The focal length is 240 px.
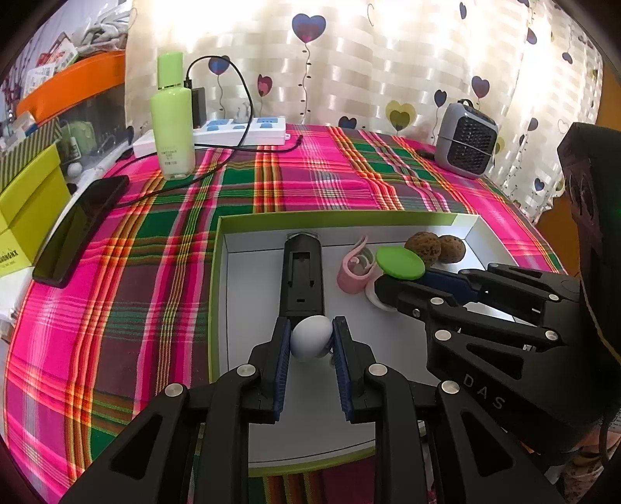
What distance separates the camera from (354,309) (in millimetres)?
154

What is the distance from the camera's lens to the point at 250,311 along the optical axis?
143mm

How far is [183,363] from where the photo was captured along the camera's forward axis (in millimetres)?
115

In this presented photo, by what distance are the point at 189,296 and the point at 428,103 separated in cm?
58.5

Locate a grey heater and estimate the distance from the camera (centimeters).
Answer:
(464, 141), 30.7 centimeters

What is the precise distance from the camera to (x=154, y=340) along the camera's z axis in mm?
121

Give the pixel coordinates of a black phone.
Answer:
(82, 229)

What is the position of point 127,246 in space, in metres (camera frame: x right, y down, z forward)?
(-0.161, -0.015, 0.165)

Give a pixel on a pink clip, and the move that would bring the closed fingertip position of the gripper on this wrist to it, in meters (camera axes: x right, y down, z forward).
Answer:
[355,267], offset (0.031, -0.032, 0.030)

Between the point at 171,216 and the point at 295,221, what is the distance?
12.6 cm

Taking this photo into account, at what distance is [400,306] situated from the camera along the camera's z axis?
4.83 inches

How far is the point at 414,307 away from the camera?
0.376 ft

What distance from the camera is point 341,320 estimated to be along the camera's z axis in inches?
4.46

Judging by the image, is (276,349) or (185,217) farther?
(185,217)

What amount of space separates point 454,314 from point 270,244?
12.9cm

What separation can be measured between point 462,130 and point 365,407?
42.5 cm

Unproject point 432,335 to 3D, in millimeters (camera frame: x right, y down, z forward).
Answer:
(49, 29, 84)

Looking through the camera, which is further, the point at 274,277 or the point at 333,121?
the point at 333,121

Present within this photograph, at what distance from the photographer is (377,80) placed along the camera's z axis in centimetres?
37.9

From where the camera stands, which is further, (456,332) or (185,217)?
(185,217)

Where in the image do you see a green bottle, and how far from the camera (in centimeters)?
[172,124], 19.1 centimeters
